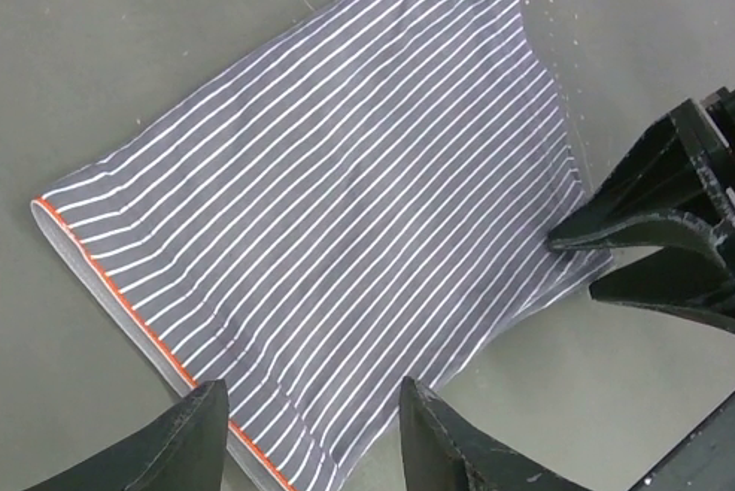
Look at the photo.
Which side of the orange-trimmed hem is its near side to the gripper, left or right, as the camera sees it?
right

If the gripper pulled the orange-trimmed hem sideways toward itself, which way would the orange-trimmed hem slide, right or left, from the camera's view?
right

